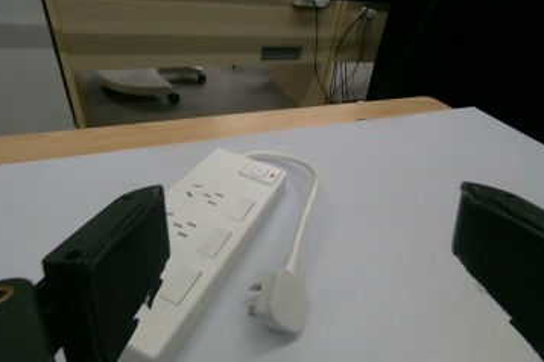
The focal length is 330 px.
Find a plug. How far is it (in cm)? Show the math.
Pixel: (280, 308)
Endpoints: (276, 329), (281, 269)
Size in the image = √((281 − 276)² + (329 − 269)²) = 60 px
Physical size ≈ 3.9 cm
Distance = focal length × physical size ÷ size in the image = 330 × 3.9 ÷ 60 = 21.4 cm
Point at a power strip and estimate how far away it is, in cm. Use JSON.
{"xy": [222, 198], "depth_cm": 30.1}
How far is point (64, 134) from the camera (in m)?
0.42
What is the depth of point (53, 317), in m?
0.06
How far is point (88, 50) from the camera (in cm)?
124.1
